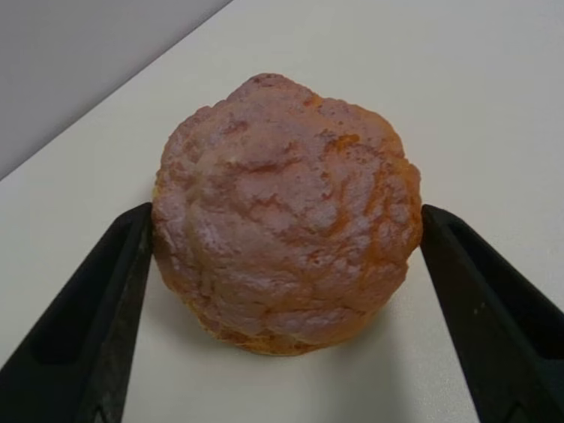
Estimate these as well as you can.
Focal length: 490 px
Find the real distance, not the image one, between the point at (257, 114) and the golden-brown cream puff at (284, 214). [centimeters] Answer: 2.6cm
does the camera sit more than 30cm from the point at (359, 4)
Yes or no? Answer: No
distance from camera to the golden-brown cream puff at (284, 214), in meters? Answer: 0.101m
